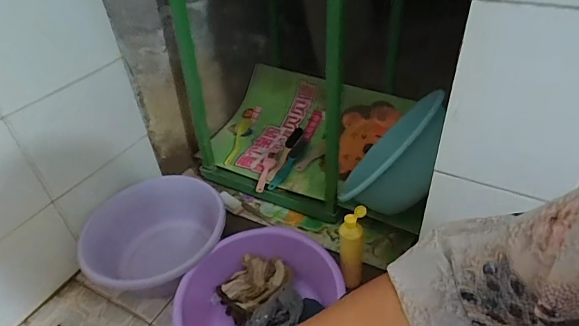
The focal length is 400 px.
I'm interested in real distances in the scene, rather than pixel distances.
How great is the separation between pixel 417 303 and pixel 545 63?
37.9 centimetres

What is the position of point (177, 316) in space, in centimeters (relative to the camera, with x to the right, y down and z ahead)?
(-22.9, 31.5, 82.8)

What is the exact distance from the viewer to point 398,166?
2.990 ft

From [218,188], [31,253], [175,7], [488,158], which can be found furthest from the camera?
[218,188]

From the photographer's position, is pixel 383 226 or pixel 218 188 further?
pixel 218 188

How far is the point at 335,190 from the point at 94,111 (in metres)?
0.687

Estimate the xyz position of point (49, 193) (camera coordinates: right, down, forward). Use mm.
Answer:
(-590, 74, 991)

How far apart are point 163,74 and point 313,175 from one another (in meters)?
0.556

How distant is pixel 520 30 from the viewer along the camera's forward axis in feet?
1.633

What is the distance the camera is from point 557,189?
2.007ft

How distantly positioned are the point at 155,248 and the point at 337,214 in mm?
538

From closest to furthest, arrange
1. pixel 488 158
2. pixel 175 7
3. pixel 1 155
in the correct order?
pixel 488 158, pixel 1 155, pixel 175 7

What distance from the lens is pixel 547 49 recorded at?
0.514 metres

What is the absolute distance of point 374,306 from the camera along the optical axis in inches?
13.80

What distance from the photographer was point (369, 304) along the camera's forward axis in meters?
0.353

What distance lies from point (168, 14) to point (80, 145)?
43.6 cm

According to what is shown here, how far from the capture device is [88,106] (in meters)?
1.056

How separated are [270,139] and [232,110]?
22.2cm

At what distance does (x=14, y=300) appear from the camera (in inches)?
38.52

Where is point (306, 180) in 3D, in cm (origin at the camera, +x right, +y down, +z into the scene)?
(5.2, 5.5, 124.1)

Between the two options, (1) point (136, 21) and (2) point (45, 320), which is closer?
(2) point (45, 320)

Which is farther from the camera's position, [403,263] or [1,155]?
[1,155]

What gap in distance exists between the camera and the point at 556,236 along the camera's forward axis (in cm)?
28.7
